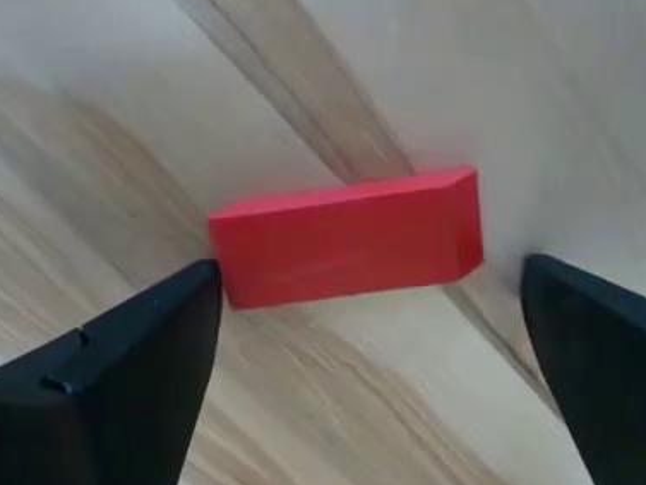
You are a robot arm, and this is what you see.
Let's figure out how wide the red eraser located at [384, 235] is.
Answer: ~18 mm
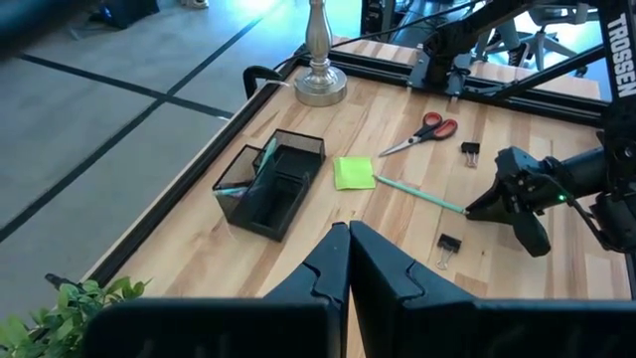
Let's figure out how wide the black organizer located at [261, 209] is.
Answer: ~135 mm
